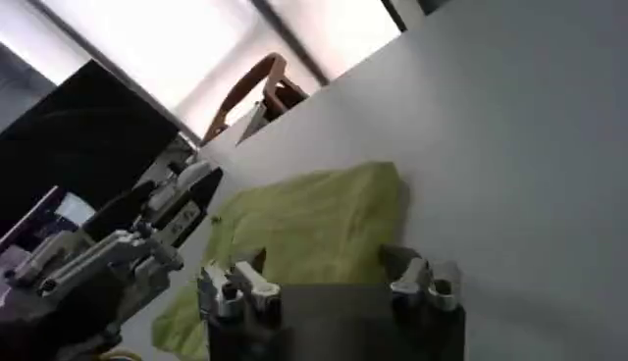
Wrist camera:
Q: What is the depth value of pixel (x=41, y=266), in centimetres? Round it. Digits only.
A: 21
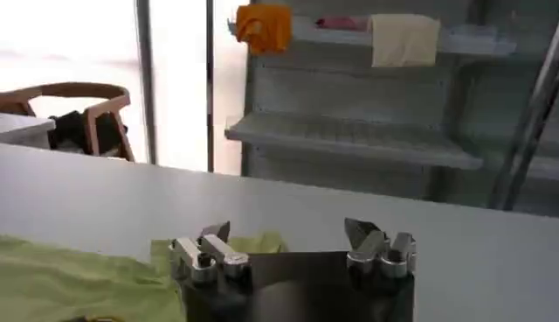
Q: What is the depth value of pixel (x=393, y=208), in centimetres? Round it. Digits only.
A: 46
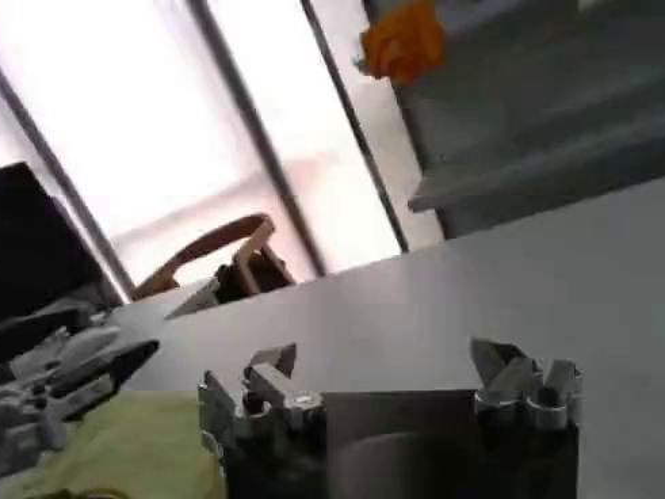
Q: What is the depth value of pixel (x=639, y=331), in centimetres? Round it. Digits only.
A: 28
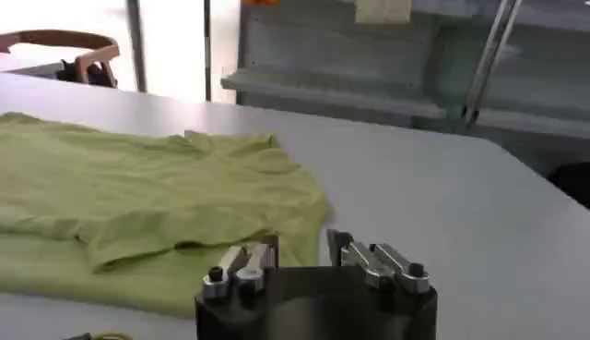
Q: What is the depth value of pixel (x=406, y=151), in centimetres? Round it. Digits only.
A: 58
